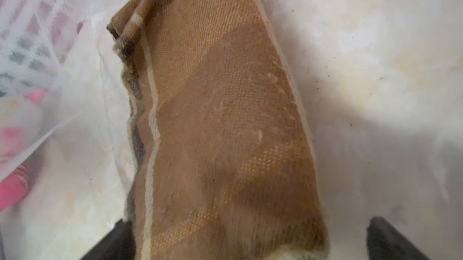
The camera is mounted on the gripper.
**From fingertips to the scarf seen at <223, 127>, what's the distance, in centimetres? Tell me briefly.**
Distance is 7.2 centimetres.

